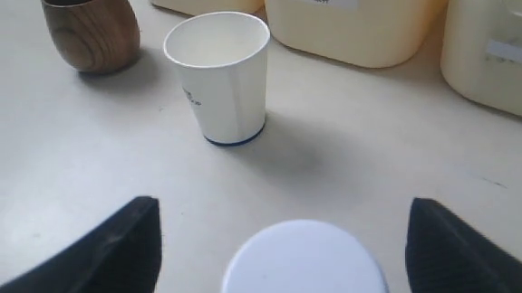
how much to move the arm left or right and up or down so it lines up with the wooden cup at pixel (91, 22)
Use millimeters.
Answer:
163 mm to the left / 8 mm up.
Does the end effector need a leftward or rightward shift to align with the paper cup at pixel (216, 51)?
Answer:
Left.
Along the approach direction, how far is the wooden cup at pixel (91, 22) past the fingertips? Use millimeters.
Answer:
284 mm.
